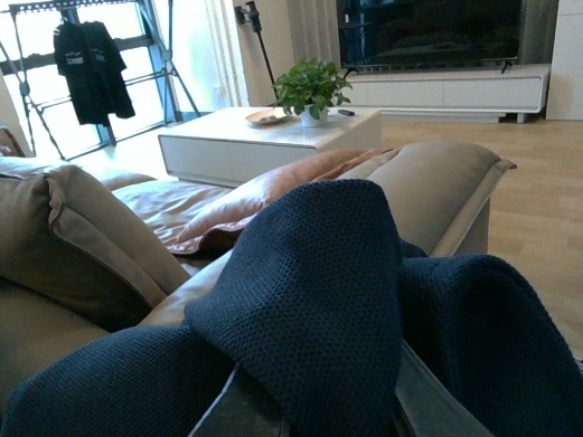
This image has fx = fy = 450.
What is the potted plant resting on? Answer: The potted plant is on the white coffee table.
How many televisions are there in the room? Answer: Just one
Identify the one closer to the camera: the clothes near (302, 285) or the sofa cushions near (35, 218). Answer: The clothes.
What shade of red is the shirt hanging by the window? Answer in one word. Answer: Black
